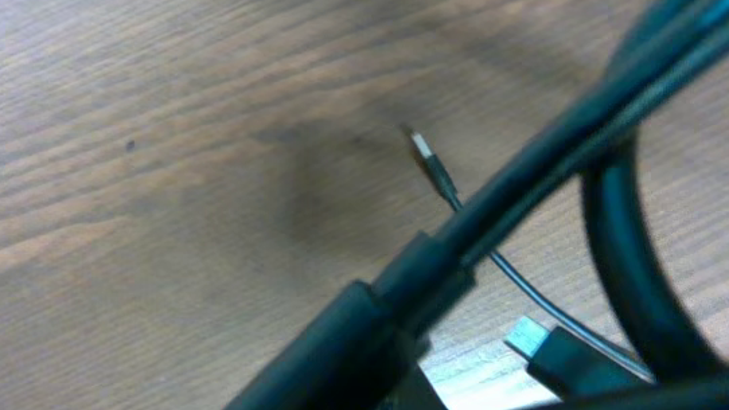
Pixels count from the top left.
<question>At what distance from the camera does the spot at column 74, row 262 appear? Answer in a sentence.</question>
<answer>The z-distance from the camera to the spot at column 74, row 262 is 9.0 inches.</answer>
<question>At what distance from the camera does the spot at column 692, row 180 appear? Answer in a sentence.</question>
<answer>The z-distance from the camera to the spot at column 692, row 180 is 8.5 inches.</answer>
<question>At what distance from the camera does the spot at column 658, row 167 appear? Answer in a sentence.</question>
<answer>The z-distance from the camera to the spot at column 658, row 167 is 8.6 inches.</answer>
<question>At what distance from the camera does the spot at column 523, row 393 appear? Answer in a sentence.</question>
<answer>The z-distance from the camera to the spot at column 523, row 393 is 8.0 inches.</answer>
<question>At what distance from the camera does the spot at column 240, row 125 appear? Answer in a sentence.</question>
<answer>The z-distance from the camera to the spot at column 240, row 125 is 9.3 inches.</answer>
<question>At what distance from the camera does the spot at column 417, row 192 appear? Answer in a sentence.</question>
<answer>The z-distance from the camera to the spot at column 417, row 192 is 8.8 inches.</answer>
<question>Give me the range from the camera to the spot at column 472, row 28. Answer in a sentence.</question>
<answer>Seen from the camera, the spot at column 472, row 28 lies at a depth of 9.3 inches.</answer>
